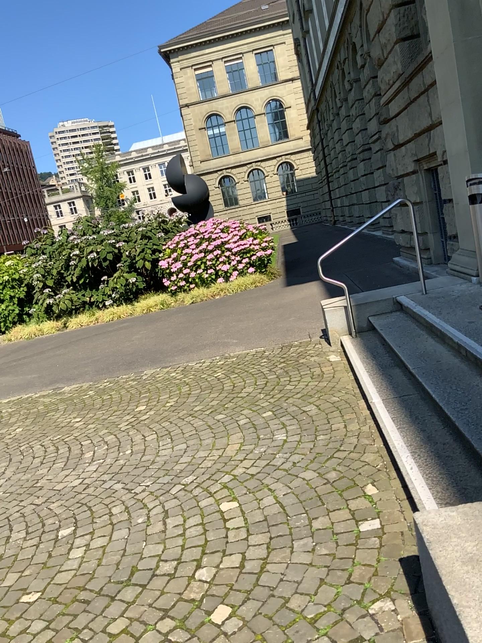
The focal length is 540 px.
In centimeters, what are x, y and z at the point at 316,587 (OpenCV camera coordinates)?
(31, 111, 217)

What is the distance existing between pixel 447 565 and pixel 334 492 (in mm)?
1355

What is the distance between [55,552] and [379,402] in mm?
2288

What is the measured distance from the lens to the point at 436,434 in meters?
3.04

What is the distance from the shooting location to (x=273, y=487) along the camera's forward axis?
121 inches

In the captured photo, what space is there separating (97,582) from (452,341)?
2.90 metres

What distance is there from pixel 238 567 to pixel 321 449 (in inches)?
46.2

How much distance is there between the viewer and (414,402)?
3570mm

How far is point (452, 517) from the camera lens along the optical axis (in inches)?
69.1

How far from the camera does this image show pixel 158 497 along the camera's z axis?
10.6 feet

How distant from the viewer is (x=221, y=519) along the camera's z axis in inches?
112

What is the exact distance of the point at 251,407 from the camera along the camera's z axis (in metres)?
4.48

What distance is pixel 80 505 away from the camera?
10.8 feet

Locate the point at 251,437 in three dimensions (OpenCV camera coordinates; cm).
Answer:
(8, 88, 387)

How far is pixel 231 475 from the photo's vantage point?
132 inches

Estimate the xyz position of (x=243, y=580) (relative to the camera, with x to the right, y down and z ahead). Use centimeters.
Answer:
(2, 115, 232)
